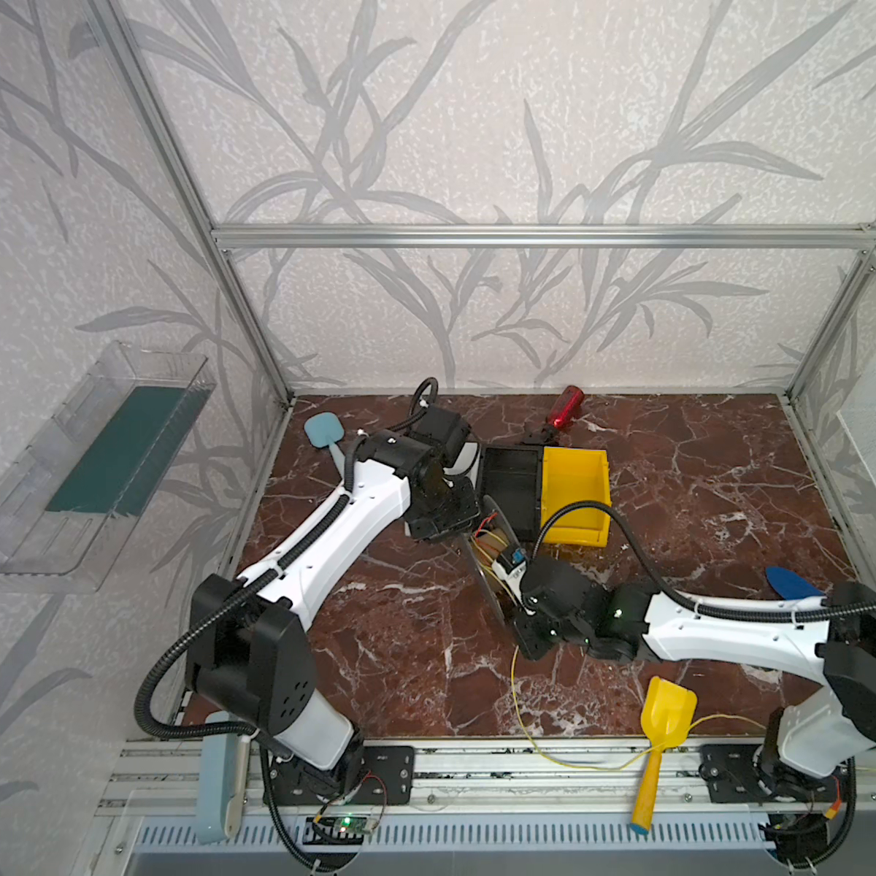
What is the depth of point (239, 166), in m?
0.888
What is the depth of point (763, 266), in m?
1.044
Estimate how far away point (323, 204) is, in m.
0.942
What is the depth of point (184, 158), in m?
0.861
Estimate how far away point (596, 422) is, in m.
1.189
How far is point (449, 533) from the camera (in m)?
0.746
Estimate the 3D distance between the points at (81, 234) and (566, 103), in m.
0.703
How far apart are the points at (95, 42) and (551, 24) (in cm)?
61.8
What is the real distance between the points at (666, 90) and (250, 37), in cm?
60.7
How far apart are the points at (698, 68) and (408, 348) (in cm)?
73.3
